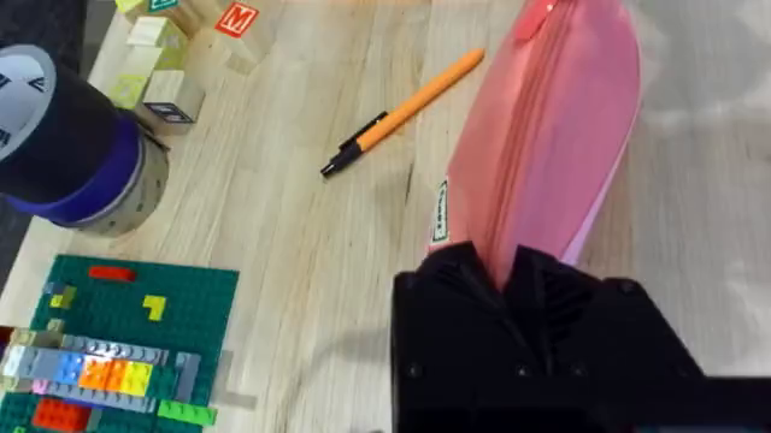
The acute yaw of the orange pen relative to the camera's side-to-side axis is 35°.
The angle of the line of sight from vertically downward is 23°.
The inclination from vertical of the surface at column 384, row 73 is 90°.
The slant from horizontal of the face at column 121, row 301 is 3°.
